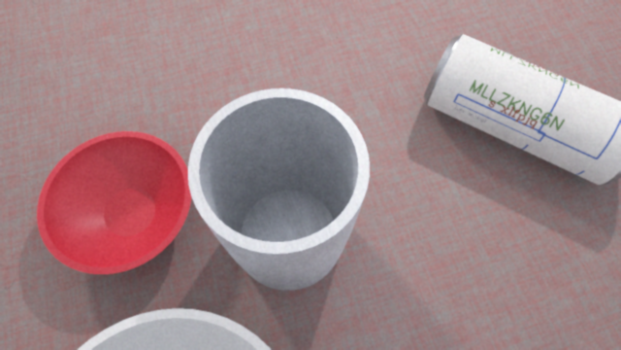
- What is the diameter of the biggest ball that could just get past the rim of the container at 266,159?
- approximately 0.071 m
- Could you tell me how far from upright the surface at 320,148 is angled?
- approximately 2 degrees
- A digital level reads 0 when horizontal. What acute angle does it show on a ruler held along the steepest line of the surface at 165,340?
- approximately 62 degrees
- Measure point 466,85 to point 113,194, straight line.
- approximately 0.247 m
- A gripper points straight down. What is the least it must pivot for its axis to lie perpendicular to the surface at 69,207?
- approximately 43 degrees
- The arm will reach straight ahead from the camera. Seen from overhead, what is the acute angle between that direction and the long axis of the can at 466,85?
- approximately 60 degrees
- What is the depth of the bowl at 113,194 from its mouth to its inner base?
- approximately 0.026 m
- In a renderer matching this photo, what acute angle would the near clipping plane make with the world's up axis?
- approximately 66 degrees
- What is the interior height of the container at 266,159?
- approximately 0.108 m
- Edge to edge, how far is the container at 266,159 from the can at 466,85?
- approximately 0.094 m
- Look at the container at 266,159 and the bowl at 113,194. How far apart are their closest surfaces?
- approximately 0.023 m
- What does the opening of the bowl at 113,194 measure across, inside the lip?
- approximately 0.086 m
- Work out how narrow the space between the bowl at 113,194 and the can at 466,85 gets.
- approximately 0.169 m
